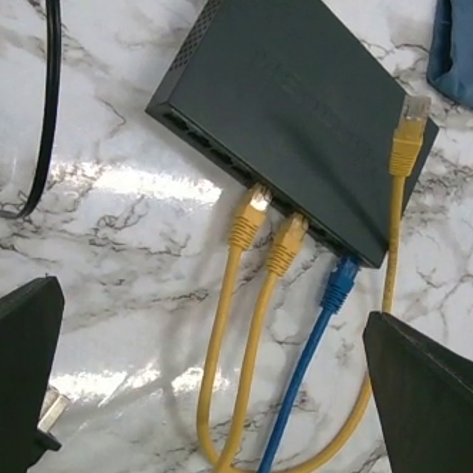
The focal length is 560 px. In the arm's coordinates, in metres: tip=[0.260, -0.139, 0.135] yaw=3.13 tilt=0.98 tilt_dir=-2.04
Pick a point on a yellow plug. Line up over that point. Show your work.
Yellow plug: pixel (416, 108)
Spot straight below the gripper: (70, 289)
Gap right in the picture ≈ 0.130 m
Gap up in the picture ≈ 0.080 m
Picture right, in the arm's axes = (cos(yaw), sin(yaw)) = (cos(3.13), sin(3.13)) = (-1.000, 0.012)
Picture up, in the arm's axes = (-sin(yaw), cos(yaw)) = (-0.012, -1.000)
Move = gap right * picture right + gap up * picture up = 0.130 * (-1.000, 0.012) + 0.080 * (-0.012, -1.000) = (-0.131, -0.078) m
Target = tip + move = (0.260, -0.139) + (-0.131, -0.078) = (0.129, -0.217) m
Distance to move = sqrt((-0.131)^2 + (-0.078)^2) = 0.152 m
Lined up before moving (within 0.02 m)? 0.152 >= 0.02, so no
